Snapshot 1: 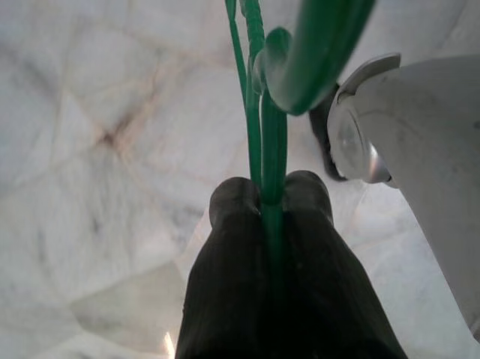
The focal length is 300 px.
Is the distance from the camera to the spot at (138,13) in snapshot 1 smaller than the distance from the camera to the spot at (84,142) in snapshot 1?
yep

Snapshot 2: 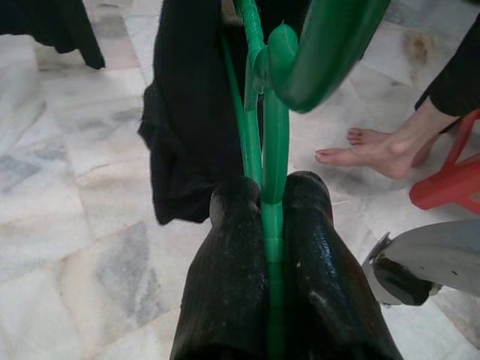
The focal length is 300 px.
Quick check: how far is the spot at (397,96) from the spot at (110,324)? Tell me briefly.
Looks like 106.4 centimeters.

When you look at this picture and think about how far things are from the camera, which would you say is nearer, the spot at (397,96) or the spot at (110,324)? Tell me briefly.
The spot at (110,324) is nearer.

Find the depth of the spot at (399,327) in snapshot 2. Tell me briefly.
74.1 centimeters.

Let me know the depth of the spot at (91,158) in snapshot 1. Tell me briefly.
It's about 66.4 centimeters away.

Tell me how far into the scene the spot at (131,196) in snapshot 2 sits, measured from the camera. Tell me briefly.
82.6 centimeters.

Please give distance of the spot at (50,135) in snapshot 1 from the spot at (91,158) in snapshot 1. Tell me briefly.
~10.5 centimeters

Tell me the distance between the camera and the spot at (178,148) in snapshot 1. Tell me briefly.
63.0 centimeters, roughly.

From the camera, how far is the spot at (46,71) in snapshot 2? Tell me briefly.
94.8 centimeters from the camera.

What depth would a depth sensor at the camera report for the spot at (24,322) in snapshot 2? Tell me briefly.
It's roughly 71.0 centimeters from the lens.

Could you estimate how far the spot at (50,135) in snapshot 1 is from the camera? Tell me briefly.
Its depth is about 66.4 centimeters.

